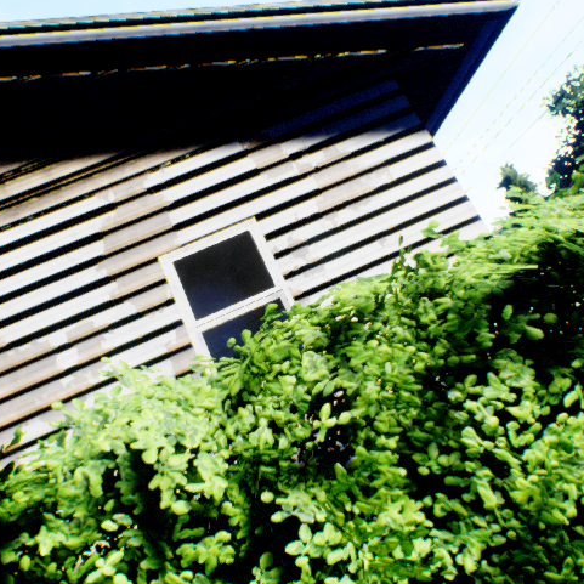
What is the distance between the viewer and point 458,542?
5.60 ft

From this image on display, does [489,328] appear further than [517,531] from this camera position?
Yes

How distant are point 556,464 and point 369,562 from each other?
0.93 meters

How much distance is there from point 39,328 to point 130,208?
145 centimetres

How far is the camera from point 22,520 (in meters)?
1.66

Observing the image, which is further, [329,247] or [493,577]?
[329,247]

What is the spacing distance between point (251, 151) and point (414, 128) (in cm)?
177

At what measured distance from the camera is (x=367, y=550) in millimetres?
1619

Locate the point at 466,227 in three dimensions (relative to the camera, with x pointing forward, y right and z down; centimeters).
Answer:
(399, 175, -65)

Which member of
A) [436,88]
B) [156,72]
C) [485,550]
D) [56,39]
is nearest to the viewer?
[485,550]

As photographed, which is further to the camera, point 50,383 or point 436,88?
point 436,88

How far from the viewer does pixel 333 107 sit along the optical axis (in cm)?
424

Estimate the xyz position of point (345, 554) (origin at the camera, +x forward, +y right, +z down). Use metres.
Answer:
(1.67, 0.22, 1.10)

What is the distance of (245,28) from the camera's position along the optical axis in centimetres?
381

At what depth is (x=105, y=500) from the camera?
179cm

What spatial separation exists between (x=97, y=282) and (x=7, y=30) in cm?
262

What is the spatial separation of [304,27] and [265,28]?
0.39m

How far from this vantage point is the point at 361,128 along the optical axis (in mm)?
4196

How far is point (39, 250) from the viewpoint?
375 cm

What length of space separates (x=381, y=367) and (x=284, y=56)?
3.89 m

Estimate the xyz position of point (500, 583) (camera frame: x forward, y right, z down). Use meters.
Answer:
(1.56, 0.80, 1.11)

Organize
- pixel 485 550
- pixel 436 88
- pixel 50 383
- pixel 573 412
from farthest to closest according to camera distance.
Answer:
1. pixel 436 88
2. pixel 50 383
3. pixel 573 412
4. pixel 485 550

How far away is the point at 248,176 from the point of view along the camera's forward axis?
402 centimetres
